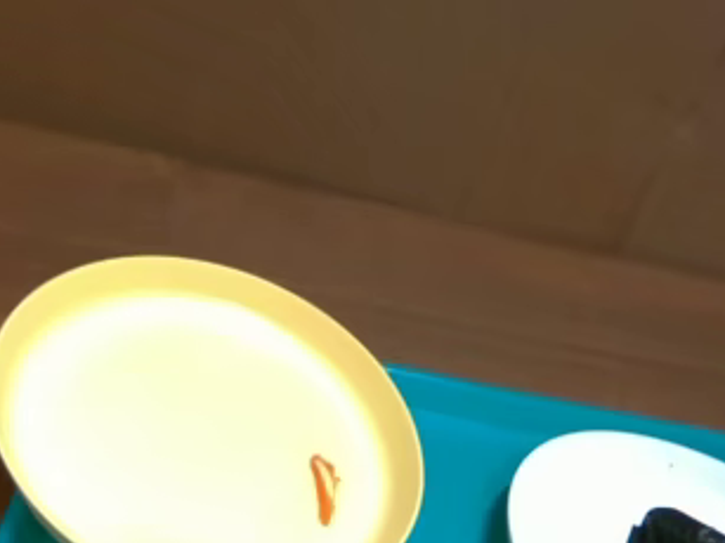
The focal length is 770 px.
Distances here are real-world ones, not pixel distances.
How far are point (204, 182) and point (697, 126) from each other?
14.98 inches

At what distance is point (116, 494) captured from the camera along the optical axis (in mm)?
288

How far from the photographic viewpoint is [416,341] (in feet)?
1.51

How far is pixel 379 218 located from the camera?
59.6 centimetres

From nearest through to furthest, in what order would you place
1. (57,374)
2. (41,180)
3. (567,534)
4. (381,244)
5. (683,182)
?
1. (57,374)
2. (567,534)
3. (41,180)
4. (381,244)
5. (683,182)

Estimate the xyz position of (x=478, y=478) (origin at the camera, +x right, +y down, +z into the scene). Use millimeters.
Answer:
(53, 98, 373)

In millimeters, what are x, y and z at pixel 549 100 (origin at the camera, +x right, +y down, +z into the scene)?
(138, -129, 603)

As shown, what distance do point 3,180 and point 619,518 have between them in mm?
411

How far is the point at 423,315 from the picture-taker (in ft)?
1.61

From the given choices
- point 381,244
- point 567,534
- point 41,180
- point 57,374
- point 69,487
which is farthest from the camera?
point 381,244

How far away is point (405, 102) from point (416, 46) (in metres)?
0.04

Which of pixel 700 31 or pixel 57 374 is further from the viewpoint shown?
pixel 700 31

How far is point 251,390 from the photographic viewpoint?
13.95 inches

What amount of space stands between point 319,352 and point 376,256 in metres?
0.17

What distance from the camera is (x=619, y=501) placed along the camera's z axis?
380 mm

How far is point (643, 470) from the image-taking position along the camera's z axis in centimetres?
39.4

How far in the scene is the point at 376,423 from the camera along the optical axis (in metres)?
0.35

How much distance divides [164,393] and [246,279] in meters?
0.08

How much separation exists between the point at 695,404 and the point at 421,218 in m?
0.23

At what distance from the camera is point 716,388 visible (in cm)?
51.6

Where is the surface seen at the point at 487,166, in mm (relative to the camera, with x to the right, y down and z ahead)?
(97, -84, 629)

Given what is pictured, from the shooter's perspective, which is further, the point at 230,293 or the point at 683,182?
the point at 683,182

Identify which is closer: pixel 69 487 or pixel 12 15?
pixel 69 487
